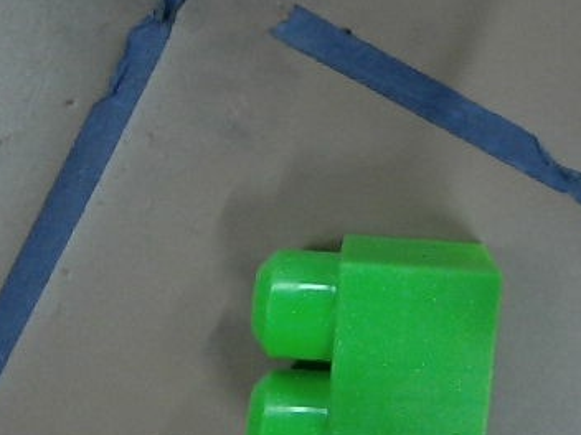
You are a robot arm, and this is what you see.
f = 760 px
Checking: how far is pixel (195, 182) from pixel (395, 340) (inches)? ~2.7 inches
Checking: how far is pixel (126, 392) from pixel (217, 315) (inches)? ~1.3 inches
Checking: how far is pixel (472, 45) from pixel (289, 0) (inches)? ~1.9 inches
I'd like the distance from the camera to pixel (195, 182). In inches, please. ~8.1 inches
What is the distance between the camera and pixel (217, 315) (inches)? ~8.3 inches
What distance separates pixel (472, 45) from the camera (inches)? ~7.5 inches
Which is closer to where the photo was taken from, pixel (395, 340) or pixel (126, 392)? pixel (395, 340)
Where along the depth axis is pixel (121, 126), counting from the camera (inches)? ~8.0 inches
